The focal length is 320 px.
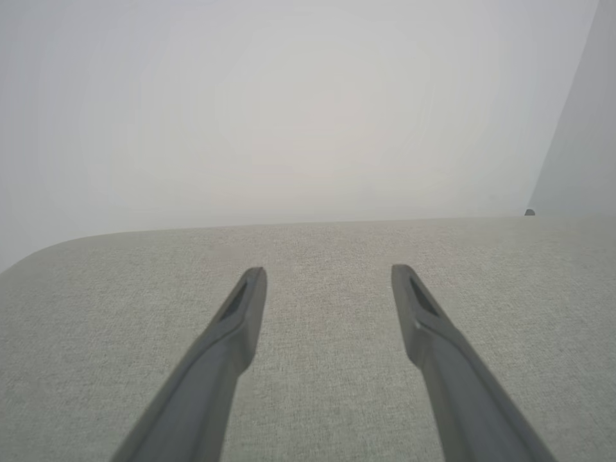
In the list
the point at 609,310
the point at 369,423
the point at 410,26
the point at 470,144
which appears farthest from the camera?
the point at 470,144

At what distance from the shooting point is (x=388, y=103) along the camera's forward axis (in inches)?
22.54

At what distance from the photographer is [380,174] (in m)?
0.64

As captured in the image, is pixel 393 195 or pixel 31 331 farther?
pixel 393 195

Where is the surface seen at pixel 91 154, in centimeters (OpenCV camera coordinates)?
(-38.9, -13.7, 58.3)

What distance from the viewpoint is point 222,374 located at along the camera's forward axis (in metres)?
0.07

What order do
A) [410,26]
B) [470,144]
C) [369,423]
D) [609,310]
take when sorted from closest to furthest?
1. [369,423]
2. [609,310]
3. [410,26]
4. [470,144]

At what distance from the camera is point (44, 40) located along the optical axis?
48.1 centimetres

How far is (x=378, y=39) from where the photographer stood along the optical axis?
20.25 inches

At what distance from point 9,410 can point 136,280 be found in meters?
0.15

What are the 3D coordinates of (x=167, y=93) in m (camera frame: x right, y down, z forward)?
(-0.239, -0.235, 0.542)

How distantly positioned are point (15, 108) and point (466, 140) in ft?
2.69

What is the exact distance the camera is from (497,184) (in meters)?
0.67

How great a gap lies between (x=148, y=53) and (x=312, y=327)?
51.2 centimetres

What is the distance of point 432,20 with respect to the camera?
49.9 centimetres

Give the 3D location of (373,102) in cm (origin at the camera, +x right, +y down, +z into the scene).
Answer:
(12.2, -23.9, 57.0)

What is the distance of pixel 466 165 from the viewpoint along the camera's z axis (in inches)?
25.37

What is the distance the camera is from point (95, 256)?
0.40 m

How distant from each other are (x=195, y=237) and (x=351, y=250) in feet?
0.70

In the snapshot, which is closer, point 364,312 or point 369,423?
point 369,423

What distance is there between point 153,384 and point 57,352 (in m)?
0.10

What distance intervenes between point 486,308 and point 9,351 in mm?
416

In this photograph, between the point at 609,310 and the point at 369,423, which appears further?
the point at 609,310
